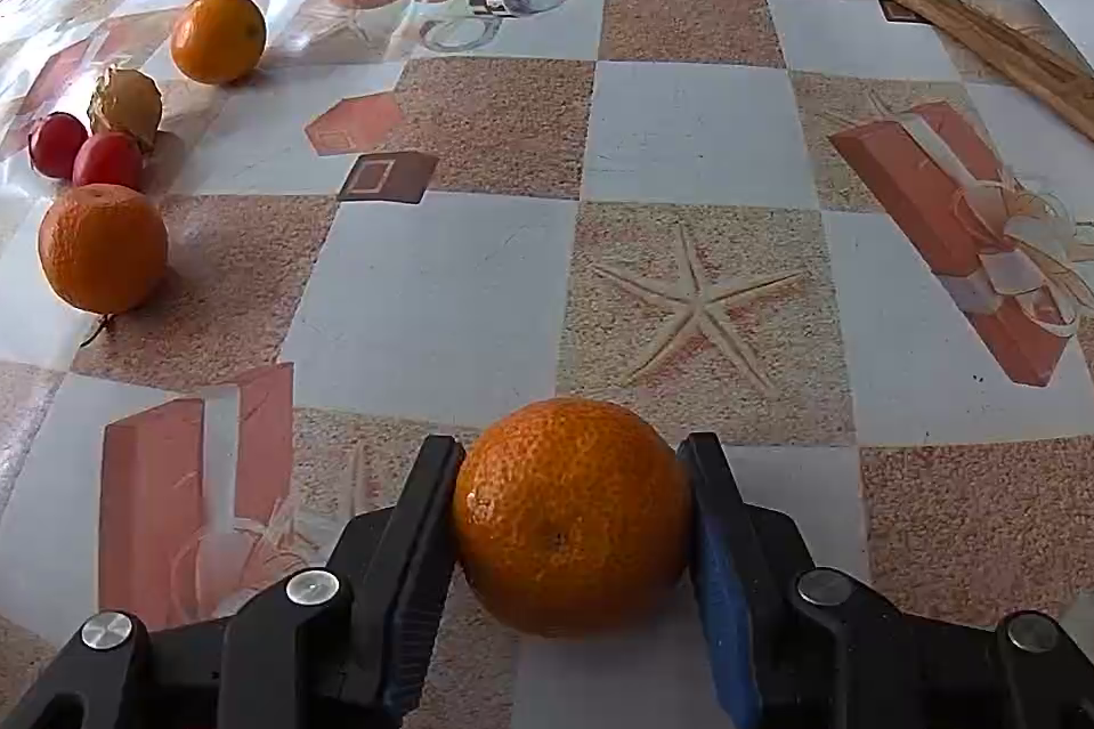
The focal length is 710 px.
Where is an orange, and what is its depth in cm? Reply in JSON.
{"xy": [572, 515], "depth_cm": 9.0}
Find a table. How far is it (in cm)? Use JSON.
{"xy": [680, 132], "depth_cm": 19.1}
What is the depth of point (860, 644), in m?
0.064
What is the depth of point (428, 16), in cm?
24.4
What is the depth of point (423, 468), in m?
0.102
